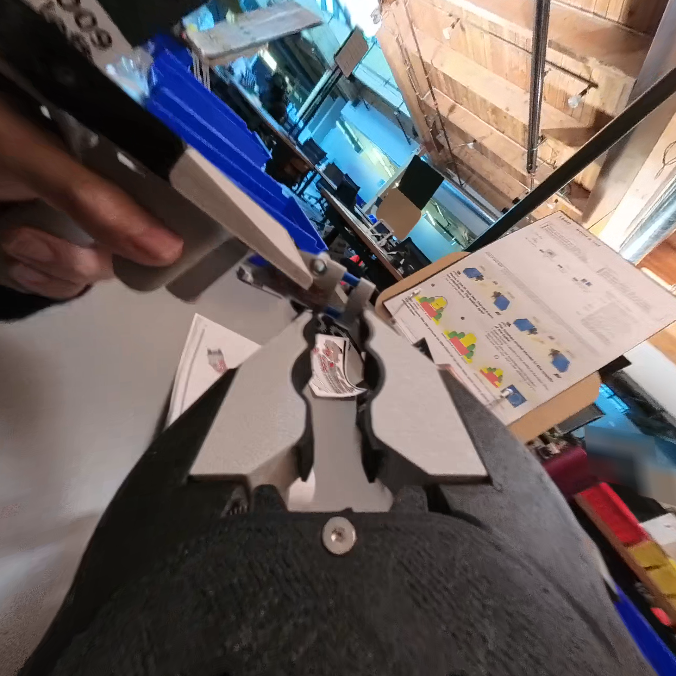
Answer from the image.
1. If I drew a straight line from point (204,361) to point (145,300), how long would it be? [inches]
Approx. 3 in.
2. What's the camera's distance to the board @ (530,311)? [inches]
Approx. 20 in.
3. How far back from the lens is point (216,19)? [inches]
Approx. 155 in.
